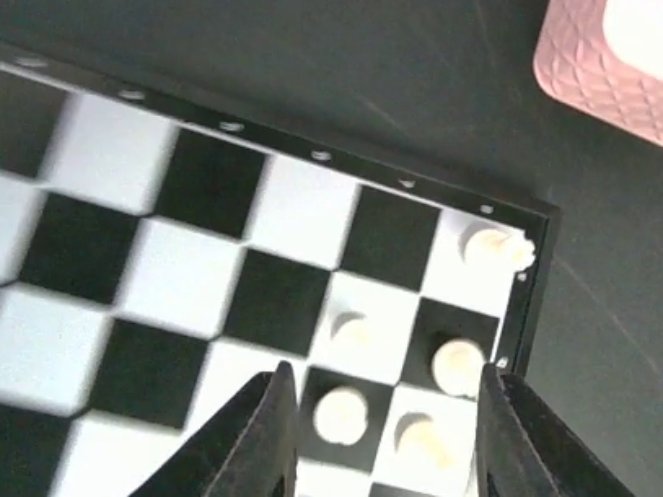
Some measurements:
| the white pawn near x=456, y=364 along-axis distance ahead of gripper | 10.1 centimetres |
| the board near x=95, y=250 separation from fingertips | 13.7 centimetres |
| the white pawn near x=456, y=364 left-right offset relative to the gripper | Right 2.3 centimetres |
